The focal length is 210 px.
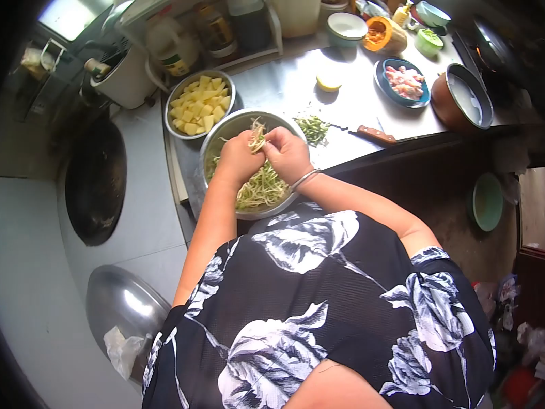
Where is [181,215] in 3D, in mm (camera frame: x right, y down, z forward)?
(-260, 28, 555)

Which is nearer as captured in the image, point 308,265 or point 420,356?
point 420,356

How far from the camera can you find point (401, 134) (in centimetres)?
49.4

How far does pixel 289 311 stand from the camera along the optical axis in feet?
0.582

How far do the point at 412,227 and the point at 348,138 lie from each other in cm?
33.6

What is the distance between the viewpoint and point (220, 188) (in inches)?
12.58

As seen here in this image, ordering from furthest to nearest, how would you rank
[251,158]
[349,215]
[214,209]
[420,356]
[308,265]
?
[251,158]
[214,209]
[349,215]
[308,265]
[420,356]

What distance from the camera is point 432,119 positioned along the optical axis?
0.488 metres

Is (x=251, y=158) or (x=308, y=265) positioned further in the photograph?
(x=251, y=158)

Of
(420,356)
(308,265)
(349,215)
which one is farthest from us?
(349,215)

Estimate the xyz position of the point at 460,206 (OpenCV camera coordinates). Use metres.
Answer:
(1.393, 0.004, 1.095)

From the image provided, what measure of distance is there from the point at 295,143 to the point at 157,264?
50.7 centimetres

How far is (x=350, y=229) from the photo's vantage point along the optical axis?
241 mm

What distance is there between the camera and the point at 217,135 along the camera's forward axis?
0.473m

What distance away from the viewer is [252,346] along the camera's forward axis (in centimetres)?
15.2

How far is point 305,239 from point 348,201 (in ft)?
0.379

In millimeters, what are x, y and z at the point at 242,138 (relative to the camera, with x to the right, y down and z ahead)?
(-53, -111, 344)

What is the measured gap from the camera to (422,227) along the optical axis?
266 mm

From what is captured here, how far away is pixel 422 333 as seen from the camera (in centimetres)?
12.1

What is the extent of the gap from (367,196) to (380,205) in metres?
0.026

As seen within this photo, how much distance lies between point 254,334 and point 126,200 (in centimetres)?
58.7

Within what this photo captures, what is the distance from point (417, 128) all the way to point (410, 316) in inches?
23.01

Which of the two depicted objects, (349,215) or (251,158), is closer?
(349,215)
